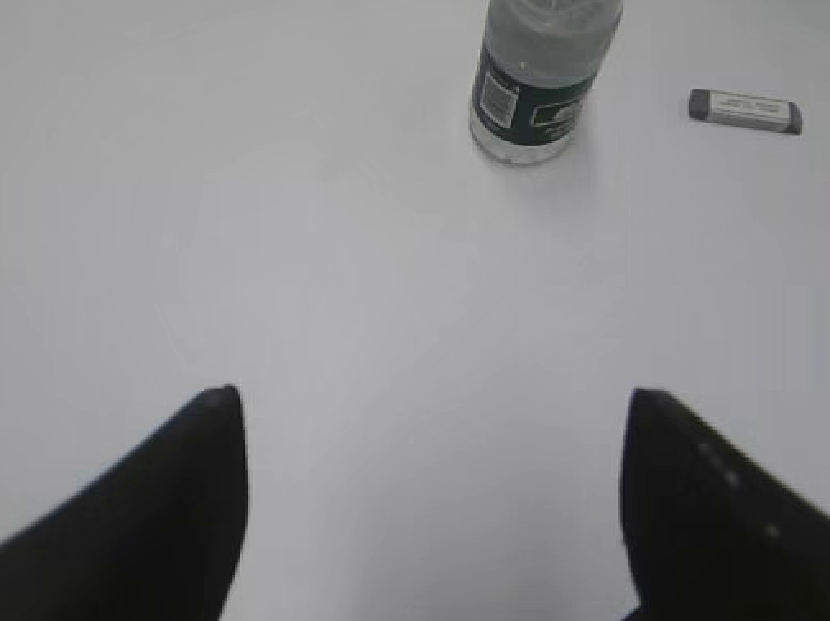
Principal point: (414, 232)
Q1. In centimeters, what are the coordinates of the eraser in a camera-aligned frame (x right, y down, z forward) whose origin is the gripper's fingertip point?
A1. 17.7, -10.2, 33.1

Q2. how far away is the bottle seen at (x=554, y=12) from the gripper's fingertips in x, y and z? use centimeters and camera axes x right, y down, z forward, measuring from the fingertips.
A2. 5.6, -12.7, 21.9

